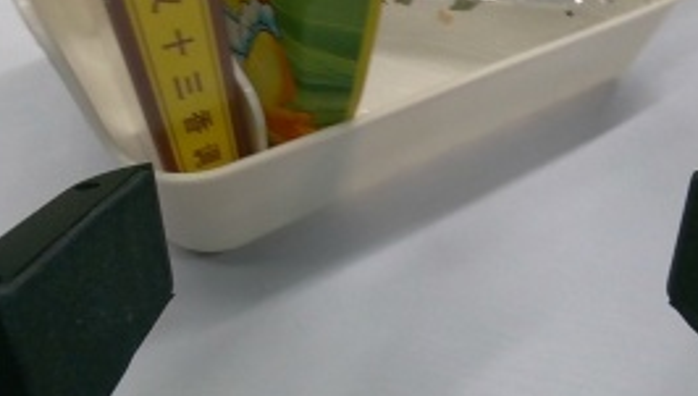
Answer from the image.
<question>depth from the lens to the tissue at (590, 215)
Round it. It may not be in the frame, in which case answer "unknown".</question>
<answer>unknown</answer>
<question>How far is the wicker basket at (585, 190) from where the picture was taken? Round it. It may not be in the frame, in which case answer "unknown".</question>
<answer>unknown</answer>
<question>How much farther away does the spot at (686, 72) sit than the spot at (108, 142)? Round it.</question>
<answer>About 12 centimeters</answer>
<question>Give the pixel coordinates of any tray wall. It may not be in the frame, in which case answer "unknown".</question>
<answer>(455, 114)</answer>
